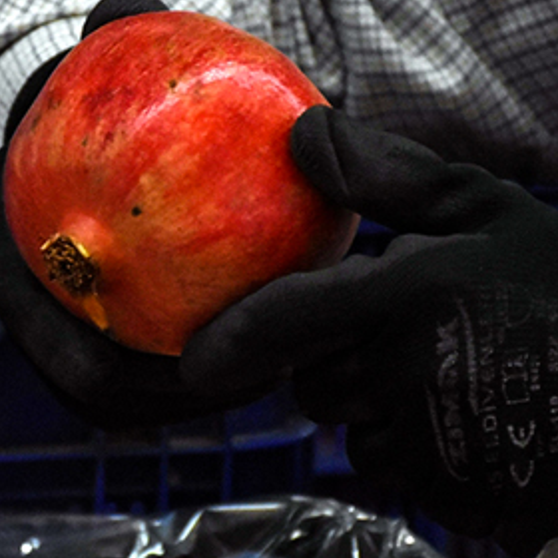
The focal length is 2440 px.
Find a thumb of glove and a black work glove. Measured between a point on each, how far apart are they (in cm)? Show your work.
Thumb of glove: at (393, 176), depth ≈ 79.0 cm
Black work glove: at (495, 345), depth ≈ 78.0 cm
Difference in the image plane ≈ 6.3 cm
Depth difference = 79.0 - 78.0 = 1.0 cm
Straight-line distance = √(difference in the image plane² + depth difference²) = √(6.3² + 1.0²) = 6.4 cm
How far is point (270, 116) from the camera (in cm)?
82.3
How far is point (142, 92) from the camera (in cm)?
82.7
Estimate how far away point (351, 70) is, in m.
1.127
